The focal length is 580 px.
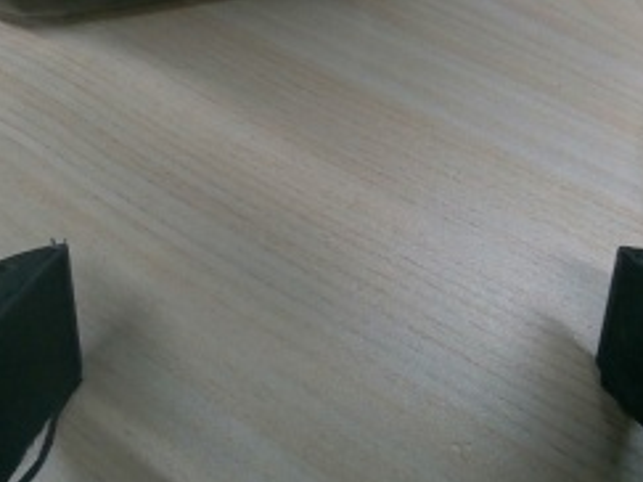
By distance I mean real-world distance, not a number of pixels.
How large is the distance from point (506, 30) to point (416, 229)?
59 millimetres

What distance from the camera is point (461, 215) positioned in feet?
0.372

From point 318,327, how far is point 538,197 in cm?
5.2

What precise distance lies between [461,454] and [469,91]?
7.5cm

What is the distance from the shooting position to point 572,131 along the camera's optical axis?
0.408 ft

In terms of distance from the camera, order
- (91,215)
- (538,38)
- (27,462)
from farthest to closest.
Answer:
(538,38), (91,215), (27,462)

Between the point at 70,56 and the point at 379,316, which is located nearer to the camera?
the point at 379,316

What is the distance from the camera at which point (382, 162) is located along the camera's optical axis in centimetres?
11.8

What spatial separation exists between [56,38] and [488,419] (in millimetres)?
121

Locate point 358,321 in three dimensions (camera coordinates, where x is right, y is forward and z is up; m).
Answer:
(0.006, 0.103, -0.014)

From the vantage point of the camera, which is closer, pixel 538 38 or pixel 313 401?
pixel 313 401

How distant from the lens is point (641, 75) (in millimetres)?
132

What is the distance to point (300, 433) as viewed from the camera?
9.4 centimetres

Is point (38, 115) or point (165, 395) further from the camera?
point (38, 115)

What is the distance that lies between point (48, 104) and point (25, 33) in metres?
0.023

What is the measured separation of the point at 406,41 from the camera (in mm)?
133

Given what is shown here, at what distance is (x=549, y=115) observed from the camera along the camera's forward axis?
0.126m

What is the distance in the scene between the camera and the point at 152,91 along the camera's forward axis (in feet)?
0.402

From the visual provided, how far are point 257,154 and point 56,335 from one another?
57 millimetres

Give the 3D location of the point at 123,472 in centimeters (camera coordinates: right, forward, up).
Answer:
(-3.1, 8.9, -3.6)

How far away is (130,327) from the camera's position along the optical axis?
100 millimetres

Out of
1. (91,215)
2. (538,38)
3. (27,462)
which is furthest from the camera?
(538,38)

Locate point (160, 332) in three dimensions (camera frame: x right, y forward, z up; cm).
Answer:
(-2.8, 10.0, -1.6)
